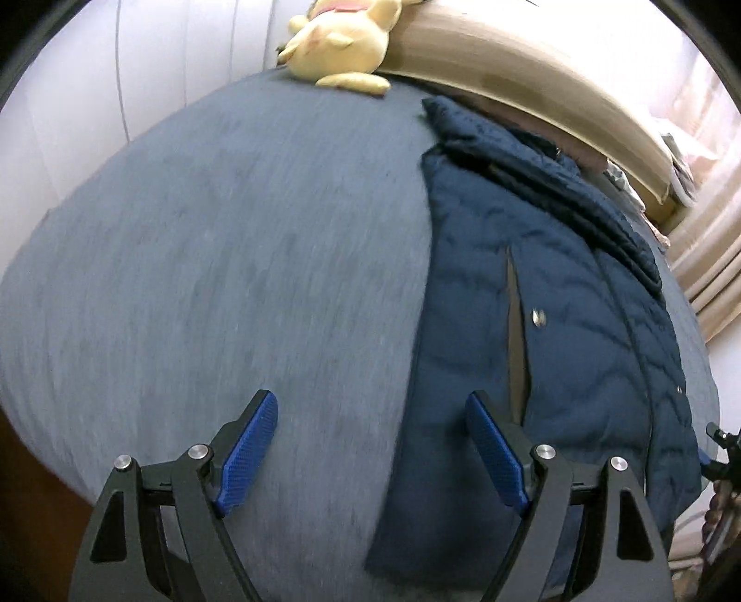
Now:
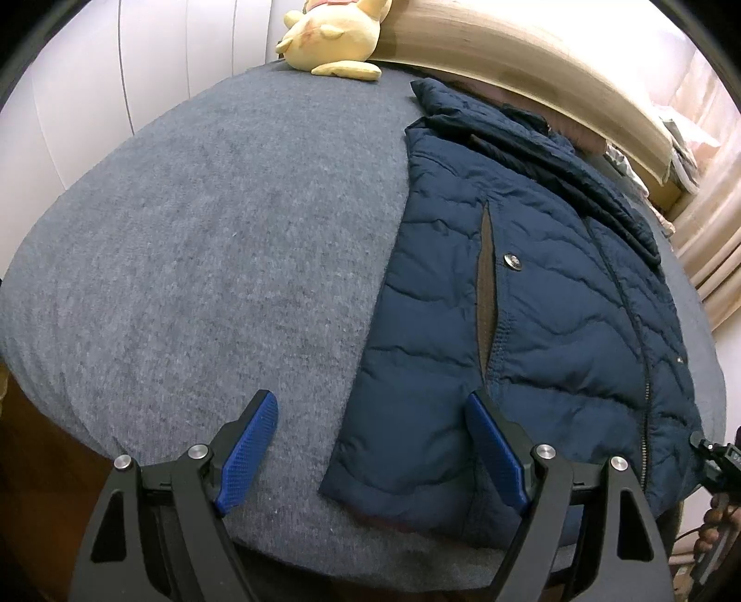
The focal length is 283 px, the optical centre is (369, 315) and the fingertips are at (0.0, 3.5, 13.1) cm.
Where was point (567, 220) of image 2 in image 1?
[580, 258]
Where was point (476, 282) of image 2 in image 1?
[507, 344]
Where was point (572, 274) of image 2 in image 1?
[589, 323]
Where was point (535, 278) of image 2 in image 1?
[558, 332]
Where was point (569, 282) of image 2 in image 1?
[587, 332]
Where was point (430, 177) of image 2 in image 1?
[453, 217]
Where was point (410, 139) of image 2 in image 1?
[428, 169]
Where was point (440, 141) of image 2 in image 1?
[458, 172]
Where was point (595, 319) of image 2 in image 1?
[609, 370]
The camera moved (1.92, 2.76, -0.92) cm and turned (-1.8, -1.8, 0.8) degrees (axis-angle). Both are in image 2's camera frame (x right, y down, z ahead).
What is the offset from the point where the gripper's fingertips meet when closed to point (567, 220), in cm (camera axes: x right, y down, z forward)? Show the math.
Match in image 1: (580, 258)
Lens distortion: too large to triangulate
Estimated depth ≈ 20.6 cm
Right of the camera ≈ 18.5 cm
Down from the camera ≈ -8.9 cm
From the fingertips = (right, down, depth) - fingertips = (18.5, -8.9, 20.6) - (0.0, 3.5, 13.1) = (18.5, -12.4, 7.5) cm
Between the fingers? no
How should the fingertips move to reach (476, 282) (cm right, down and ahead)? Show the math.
Match in image 1: (507, 344)
Lens distortion: too large to triangulate
Estimated depth ≈ 15.2 cm
Right of the camera ≈ 6.0 cm
Down from the camera ≈ -1.9 cm
From the fingertips = (right, down, depth) - fingertips = (6.0, -1.9, 15.2) - (0.0, 3.5, 13.1) = (6.0, -5.4, 2.1) cm
Between the fingers? no
